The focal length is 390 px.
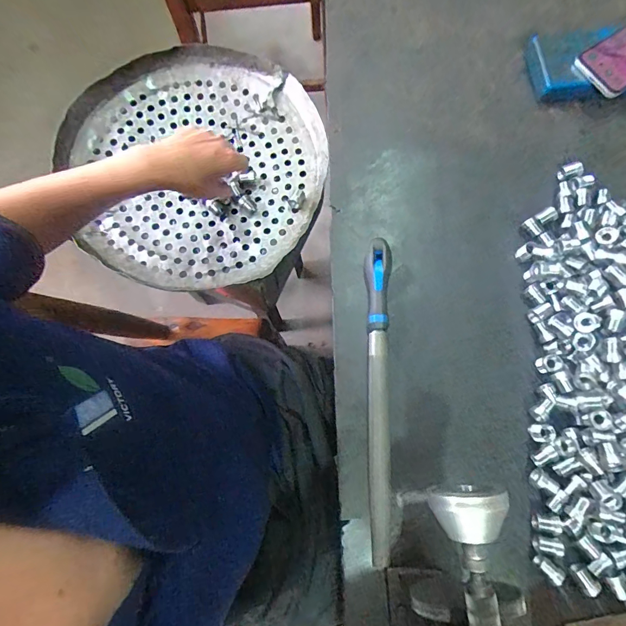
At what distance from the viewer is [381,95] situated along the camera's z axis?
569mm

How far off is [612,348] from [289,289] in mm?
792

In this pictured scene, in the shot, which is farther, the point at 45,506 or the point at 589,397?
the point at 589,397

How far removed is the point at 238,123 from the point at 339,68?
0.174 metres

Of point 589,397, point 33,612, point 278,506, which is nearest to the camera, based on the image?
point 33,612

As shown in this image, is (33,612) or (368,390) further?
(368,390)

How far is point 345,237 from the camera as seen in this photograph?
1.666ft

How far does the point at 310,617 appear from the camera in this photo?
0.516m

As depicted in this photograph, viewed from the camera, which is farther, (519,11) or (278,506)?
(519,11)

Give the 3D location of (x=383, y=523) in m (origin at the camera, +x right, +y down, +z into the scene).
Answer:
(0.076, 0.227, 0.419)

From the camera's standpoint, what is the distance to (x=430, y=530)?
0.410 metres

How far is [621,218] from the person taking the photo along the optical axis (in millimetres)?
465

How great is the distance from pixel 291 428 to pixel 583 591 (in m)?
0.369

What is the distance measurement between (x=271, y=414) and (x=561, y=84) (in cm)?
60.8

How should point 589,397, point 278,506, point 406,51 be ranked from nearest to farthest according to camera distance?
1. point 589,397
2. point 278,506
3. point 406,51

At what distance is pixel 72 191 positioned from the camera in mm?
395

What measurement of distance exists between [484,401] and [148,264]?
1.565ft

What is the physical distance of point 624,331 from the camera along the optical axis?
42.0 cm

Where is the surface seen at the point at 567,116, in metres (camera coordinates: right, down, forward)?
(0.356, -0.275, 0.544)

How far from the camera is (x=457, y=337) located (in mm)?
476

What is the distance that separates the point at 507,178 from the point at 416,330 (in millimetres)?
250

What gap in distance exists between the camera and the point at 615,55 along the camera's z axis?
516 millimetres

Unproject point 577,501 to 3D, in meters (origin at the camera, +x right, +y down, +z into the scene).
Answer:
(0.271, 0.193, 0.398)
